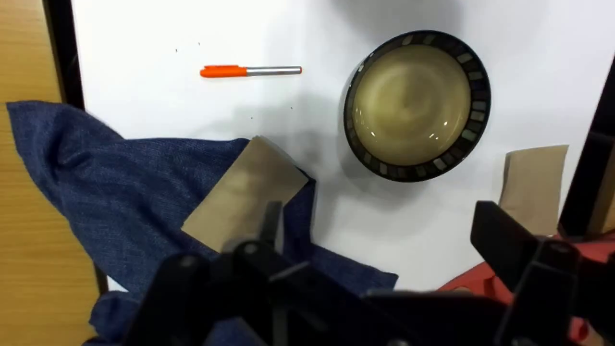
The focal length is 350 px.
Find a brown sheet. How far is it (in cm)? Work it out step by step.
Location: (247, 191)
Edges: (209, 247), (285, 153)
Size in the image = sqrt((285 - 209)^2 + (247 - 153)^2) = 121 px
True size ≈ 17.4 cm
Depth = focal length * true size / size in the image = 350 * 17.4 / 121 = 50.3 cm
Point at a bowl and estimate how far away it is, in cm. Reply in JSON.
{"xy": [417, 105], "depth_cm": 51.3}
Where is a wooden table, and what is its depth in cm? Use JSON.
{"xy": [33, 216], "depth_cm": 52.8}
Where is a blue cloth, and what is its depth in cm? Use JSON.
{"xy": [134, 178], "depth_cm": 50.6}
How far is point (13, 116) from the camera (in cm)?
47.2
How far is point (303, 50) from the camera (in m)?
0.486
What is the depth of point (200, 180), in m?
0.520
